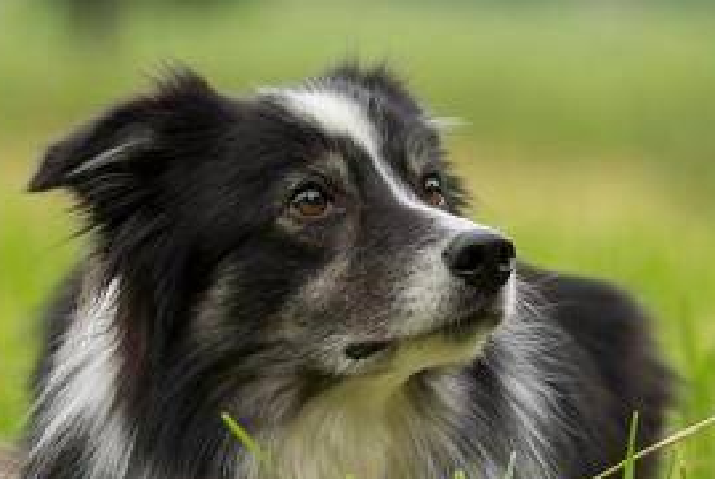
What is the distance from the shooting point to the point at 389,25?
105 ft

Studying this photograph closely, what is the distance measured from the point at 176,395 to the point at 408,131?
0.73 meters

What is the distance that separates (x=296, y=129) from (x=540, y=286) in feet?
2.78

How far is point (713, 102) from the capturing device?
71.4 ft

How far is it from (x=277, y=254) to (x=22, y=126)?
1881cm

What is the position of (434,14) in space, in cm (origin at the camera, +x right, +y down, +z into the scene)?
(155, -448, 3520)

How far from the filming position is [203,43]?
27.2m

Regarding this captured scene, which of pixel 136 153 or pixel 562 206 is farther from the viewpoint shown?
pixel 562 206

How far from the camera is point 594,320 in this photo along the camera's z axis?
13.6 ft

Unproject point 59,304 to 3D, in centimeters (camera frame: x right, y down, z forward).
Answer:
(-65, 14, 384)

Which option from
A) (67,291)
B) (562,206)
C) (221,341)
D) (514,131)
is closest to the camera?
(221,341)

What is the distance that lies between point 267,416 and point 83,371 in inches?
16.2

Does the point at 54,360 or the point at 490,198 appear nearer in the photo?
the point at 54,360

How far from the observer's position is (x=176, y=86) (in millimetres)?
3380

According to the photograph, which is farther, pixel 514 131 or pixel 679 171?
pixel 514 131

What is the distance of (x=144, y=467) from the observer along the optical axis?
10.7ft

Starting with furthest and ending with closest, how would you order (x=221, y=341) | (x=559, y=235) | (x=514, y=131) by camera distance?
(x=514, y=131) → (x=559, y=235) → (x=221, y=341)

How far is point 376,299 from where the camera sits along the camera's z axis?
3.16 m

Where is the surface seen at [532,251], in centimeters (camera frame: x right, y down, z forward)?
(74, 5, 739)

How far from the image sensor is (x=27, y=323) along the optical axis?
237 inches

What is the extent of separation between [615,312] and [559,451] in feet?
2.35

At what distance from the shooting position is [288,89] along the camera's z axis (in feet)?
11.7

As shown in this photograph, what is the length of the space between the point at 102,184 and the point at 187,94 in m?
0.24
